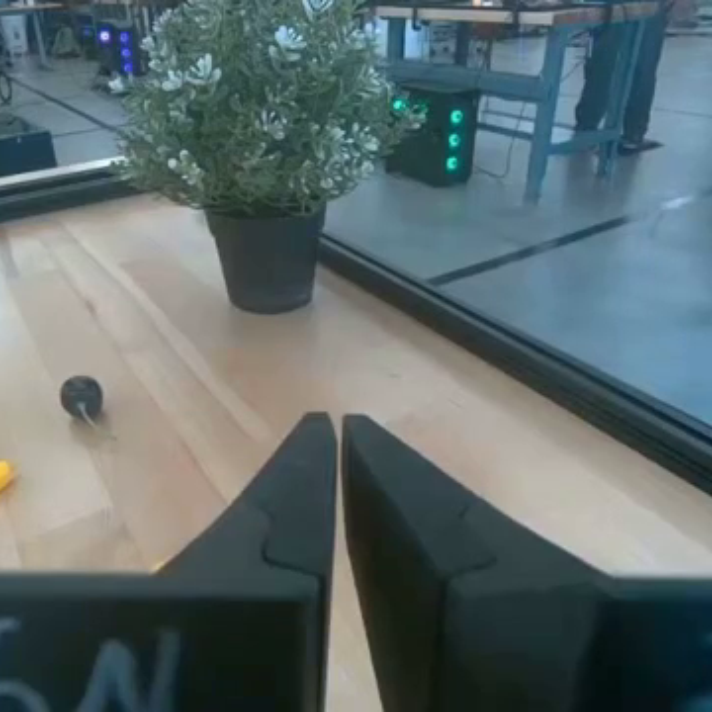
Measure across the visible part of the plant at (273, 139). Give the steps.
Physical span ≈ 14.2 cm
Edge pixels: (151, 64), (353, 188)
Span in the image = sqrt((353 - 151)^2 + (188 - 64)^2) = 237 px
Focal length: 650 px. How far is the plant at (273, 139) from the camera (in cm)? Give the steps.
Depth = focal length * physical span / span in the image = 650 * 14.2 / 237 = 38.9 cm
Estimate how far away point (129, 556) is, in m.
0.285
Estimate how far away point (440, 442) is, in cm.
34.5
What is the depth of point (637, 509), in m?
0.296
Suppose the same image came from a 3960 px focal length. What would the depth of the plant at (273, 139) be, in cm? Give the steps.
Depth = focal length * physical span / span in the image = 3960 * 14.2 / 237 = 237.3 cm
